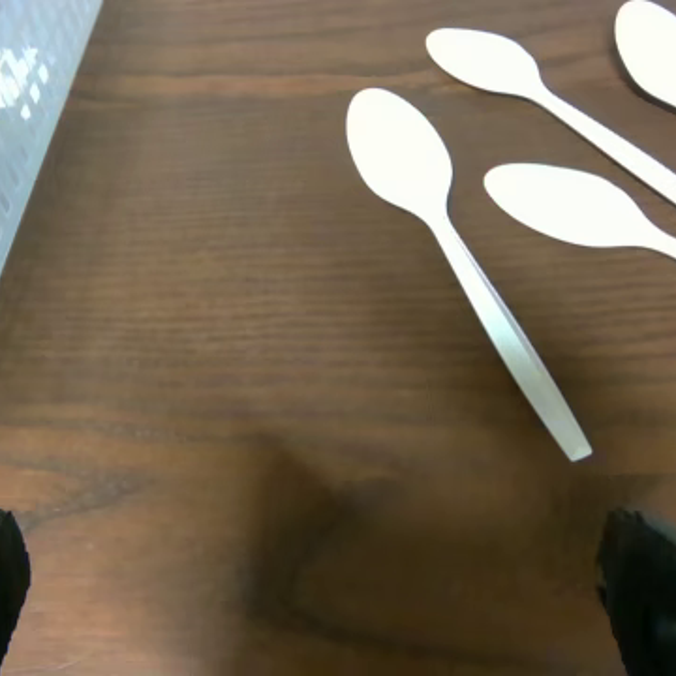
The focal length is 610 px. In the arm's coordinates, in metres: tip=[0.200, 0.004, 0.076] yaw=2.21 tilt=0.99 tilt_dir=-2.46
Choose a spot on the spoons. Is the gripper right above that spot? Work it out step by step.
Spoons: pixel (445, 224)
Where the gripper would land: (322, 627)
Gap right in the picture: about 0.051 m
Gap up in the picture: about 0.143 m
Picture right, in the arm's axes = (cos(yaw), sin(yaw)) = (cos(2.21), sin(2.21)) = (-0.597, 0.803)
Picture up, in the arm's axes = (-sin(yaw), cos(yaw)) = (-0.803, -0.597)
Move = gap right * picture right + gap up * picture up = 0.051 * (-0.597, 0.803) + 0.143 * (-0.803, -0.597) = (-0.145, -0.044) m
Goal = tip + move = (0.200, 0.004) + (-0.145, -0.044) = (0.055, -0.040) m
Distance to move = sqrt((-0.145)^2 + (-0.044)^2) = 0.152 m
Lined up (within 0.02 m)? 0.152 >= 0.02, so no
